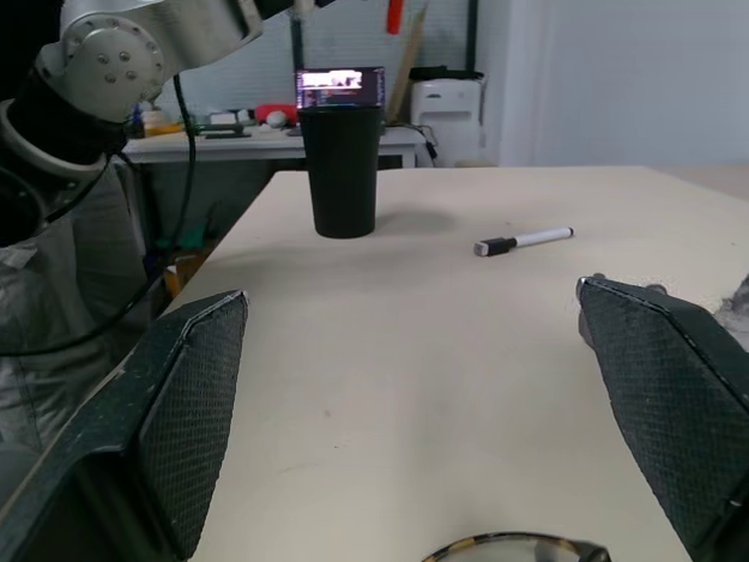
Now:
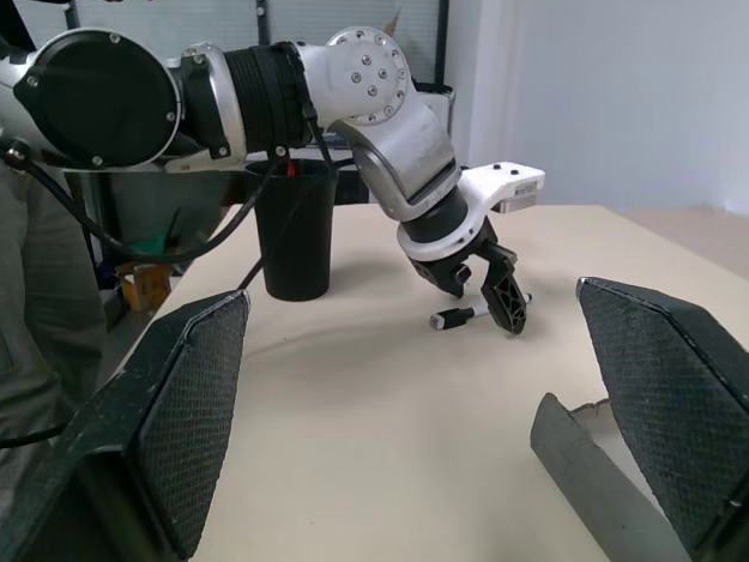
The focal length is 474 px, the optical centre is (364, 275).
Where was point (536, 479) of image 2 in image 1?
[590, 362]
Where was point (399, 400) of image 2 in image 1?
[450, 307]
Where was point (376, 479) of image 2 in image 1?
[434, 361]
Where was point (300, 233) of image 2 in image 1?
[347, 168]
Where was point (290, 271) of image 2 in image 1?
[338, 208]
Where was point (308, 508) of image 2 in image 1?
[370, 381]
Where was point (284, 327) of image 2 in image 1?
[334, 257]
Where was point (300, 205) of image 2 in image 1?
[348, 140]
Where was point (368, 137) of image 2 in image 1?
moved
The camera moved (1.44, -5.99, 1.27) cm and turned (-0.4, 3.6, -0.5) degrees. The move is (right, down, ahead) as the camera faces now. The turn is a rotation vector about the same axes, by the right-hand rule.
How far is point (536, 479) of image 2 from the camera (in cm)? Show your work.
Match in image 1: (590, 362)
Lens distortion: small
Without the rotation = (590, 362) rotated by (0.4, -3.6, 0.5) degrees = (553, 358)
Parallax in y = 358 − 479 = -121 px
Pixels from centre = 358 − 275 = 83 px
Depth = (focal length × move down − pixels from centre × move ahead) / parallax = (474 × (-5.99) − 83 × 1.27) / (-121) = (-2839.26 − 105.41) / (-121) = -2944.67 / (-121) = 24.3 cm
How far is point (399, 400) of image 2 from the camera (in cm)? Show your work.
Match in image 1: (450, 307)
Lens distortion: small
Without the rotation = (450, 307) rotated by (0.4, -3.6, 0.5) degrees = (419, 304)
Parallax in y = 304 − 400 = -96 px
Pixels from centre = 304 − 275 = 29 px
Depth = (focal length × move down − pixels from centre × move ahead) / parallax = (474 × (-5.99) − 29 × 1.27) / (-96) = (-2839.26 − 36.83) / (-96) = -2876.09 / (-96) = 30.0 cm
